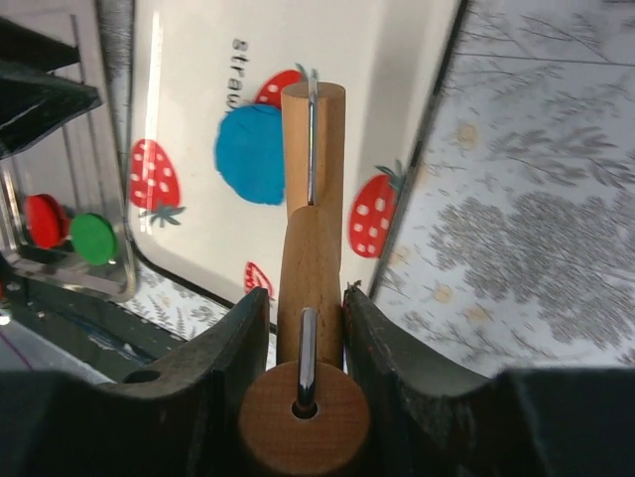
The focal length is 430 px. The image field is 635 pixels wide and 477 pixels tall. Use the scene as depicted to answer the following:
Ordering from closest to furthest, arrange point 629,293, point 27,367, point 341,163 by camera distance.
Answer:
point 341,163 → point 629,293 → point 27,367

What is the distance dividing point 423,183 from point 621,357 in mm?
175

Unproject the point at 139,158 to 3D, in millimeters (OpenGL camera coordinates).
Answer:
(-176, 79, -420)

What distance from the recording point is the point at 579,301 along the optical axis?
0.942 ft

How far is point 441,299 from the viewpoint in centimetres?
32.9

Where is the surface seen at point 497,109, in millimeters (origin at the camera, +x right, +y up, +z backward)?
(115, 82, -276)

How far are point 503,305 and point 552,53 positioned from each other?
0.547 ft

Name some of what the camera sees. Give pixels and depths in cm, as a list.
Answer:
- dough (249, 154): 35.9 cm
- roller (313, 149): 20.0 cm

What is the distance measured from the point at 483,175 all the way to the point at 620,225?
0.086 m

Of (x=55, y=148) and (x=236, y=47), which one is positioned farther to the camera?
(x=55, y=148)

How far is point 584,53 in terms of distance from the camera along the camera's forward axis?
9.78 inches

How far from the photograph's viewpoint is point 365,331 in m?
0.101

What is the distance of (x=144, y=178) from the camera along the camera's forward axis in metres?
0.424

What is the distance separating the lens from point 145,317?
0.493 metres

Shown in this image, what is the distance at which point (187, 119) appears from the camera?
381 mm

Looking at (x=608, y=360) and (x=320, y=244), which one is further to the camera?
(x=608, y=360)

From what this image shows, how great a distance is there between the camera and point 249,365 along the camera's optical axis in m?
0.088

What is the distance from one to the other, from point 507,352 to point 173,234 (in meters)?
0.319
